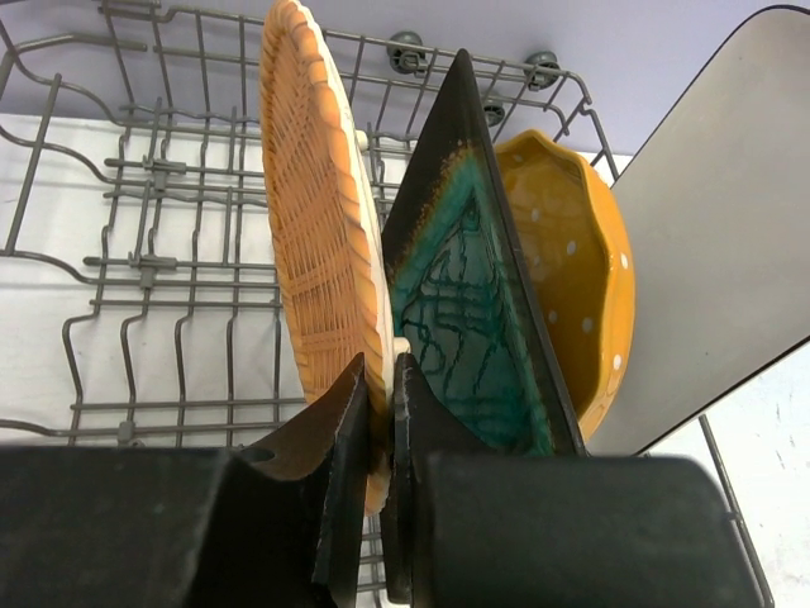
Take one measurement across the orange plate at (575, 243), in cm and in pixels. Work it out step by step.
Physical size: about 13.0 cm
Edge pixels: (541, 133), (618, 385)
Size in the image = sqrt((618 - 541)^2 + (385 - 133)^2) = 264 px
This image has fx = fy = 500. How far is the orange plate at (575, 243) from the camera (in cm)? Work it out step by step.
Depth = focal length * physical size / size in the image = 500 * 13.0 / 264 = 24.6 cm
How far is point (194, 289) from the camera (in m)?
0.343
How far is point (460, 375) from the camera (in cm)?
23.2
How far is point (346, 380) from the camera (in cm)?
11.6
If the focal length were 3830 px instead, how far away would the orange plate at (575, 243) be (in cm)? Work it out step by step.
Depth = focal length * physical size / size in the image = 3830 * 13.0 / 264 = 188.6 cm
